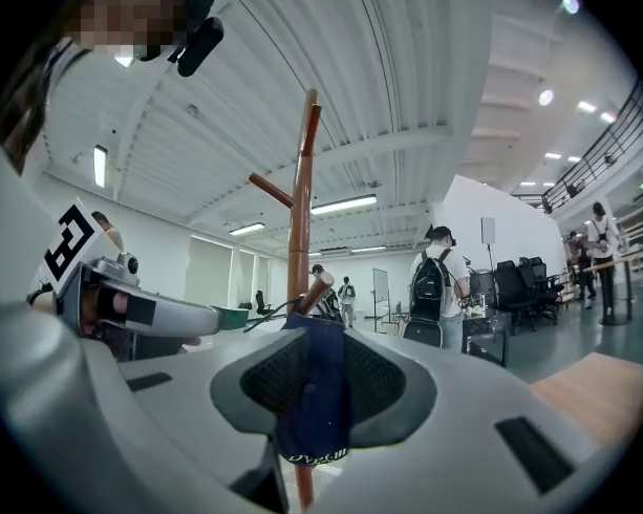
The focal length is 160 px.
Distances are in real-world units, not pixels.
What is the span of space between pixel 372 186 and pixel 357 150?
1.797 feet

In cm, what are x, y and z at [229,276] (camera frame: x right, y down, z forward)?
(-315.4, 66.6, 495.5)

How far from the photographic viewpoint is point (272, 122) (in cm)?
142.3

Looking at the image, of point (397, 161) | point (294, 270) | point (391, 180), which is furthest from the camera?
point (391, 180)

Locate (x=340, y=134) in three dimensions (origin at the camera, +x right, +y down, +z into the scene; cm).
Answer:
(22.8, -146.9, 162.2)

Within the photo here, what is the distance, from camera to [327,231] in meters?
4.686

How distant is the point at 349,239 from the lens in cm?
511.6

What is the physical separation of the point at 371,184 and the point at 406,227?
9.529 feet

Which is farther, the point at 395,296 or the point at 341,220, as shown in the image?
the point at 395,296

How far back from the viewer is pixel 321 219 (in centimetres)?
400.2

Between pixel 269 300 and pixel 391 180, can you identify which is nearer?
pixel 391 180

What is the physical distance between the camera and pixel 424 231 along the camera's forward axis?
404.0 centimetres

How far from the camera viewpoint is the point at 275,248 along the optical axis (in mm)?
5521

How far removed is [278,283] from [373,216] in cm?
389.6

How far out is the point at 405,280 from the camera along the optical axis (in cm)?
519.5

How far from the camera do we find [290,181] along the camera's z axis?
7.296 feet

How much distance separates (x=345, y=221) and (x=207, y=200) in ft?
10.819
